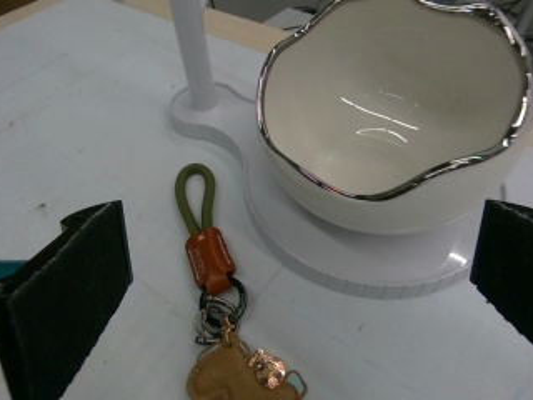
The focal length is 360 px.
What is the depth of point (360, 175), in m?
0.238
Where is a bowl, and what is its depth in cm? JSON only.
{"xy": [397, 92], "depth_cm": 22.5}
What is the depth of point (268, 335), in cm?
19.1
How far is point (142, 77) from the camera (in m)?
0.352
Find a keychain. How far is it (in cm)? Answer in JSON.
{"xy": [235, 374], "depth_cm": 17.5}
